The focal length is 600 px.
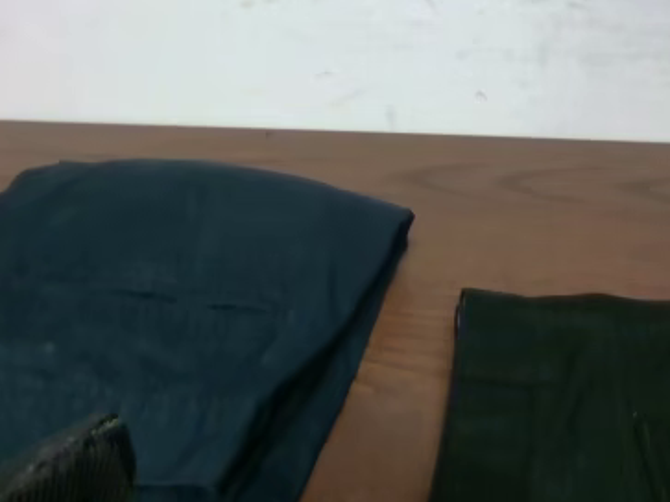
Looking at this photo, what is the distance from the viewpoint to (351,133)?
60.3 cm

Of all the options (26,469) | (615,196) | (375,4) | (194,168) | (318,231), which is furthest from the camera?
(375,4)

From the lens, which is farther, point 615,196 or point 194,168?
point 615,196

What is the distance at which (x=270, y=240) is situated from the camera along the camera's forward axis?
362 mm

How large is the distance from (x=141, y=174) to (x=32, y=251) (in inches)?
3.60

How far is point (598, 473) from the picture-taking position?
10.17 inches

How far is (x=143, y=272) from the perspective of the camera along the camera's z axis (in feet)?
1.139

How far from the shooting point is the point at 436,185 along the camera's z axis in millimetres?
506

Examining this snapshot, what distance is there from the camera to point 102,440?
93mm

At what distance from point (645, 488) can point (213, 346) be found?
0.210 meters

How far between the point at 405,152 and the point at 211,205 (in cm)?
23.6

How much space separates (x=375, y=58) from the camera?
55.8 cm

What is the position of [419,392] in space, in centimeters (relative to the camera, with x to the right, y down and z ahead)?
(4.6, 7.5, 31.9)

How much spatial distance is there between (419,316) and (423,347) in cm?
2.7

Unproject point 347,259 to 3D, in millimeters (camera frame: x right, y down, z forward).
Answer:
(9, 5, 352)

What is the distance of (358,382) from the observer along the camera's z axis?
1.074 ft

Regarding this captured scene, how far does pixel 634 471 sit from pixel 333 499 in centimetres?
13.6

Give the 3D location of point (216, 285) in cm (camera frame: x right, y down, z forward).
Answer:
(-6.2, 1.8, 33.6)

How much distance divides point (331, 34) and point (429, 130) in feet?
0.430

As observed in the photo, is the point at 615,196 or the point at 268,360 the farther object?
the point at 615,196

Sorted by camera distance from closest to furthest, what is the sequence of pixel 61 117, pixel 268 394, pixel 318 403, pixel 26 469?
pixel 26 469 < pixel 268 394 < pixel 318 403 < pixel 61 117

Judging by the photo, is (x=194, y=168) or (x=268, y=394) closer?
(x=268, y=394)

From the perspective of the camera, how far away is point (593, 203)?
1.539 ft
